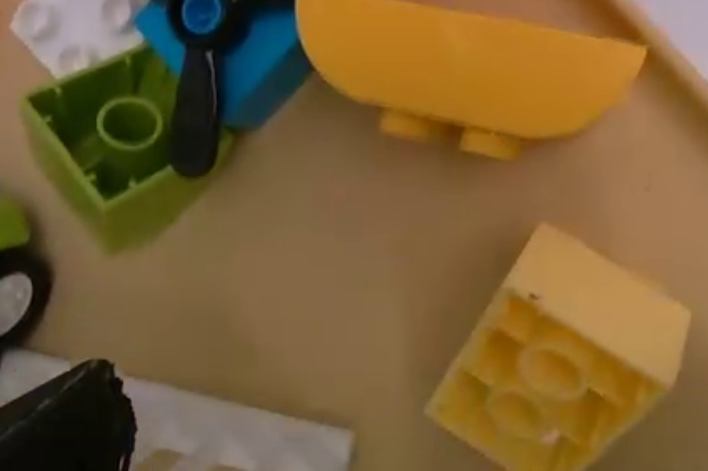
### Which of the two gets the smaller horizontal pixel coordinate, the black three-bladed propeller or the pale yellow block at column 573, row 350?
the black three-bladed propeller

### To drag the pale yellow block at column 573, row 350 away from the blue brick at column 267, row 70, should I pull it rightward in the picture?
yes

### To slide the black three-bladed propeller away from the centre of the photo, which side of it should I push, right or left?
right

